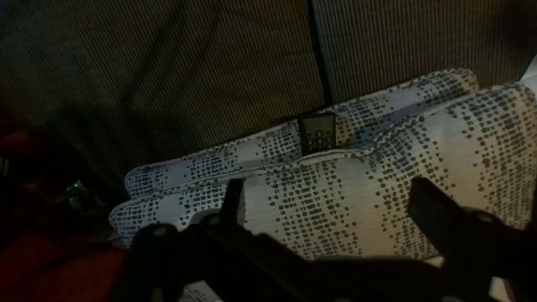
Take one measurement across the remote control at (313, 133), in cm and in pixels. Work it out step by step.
Physical span ~ 4.8 cm
Endpoints: (300, 135), (335, 131)
Span in pixels = sqrt((335 - 300)**2 + (135 - 131)**2) = 35 px
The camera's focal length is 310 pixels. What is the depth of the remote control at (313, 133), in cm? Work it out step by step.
Depth = focal length * physical span / span in pixels = 310 * 4.8 / 35 = 42.5 cm
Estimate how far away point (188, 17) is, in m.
0.43
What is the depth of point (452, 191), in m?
0.34
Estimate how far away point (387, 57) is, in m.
0.43
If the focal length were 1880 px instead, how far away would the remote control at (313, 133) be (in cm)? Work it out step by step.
Depth = focal length * physical span / span in pixels = 1880 * 4.8 / 35 = 257.8 cm
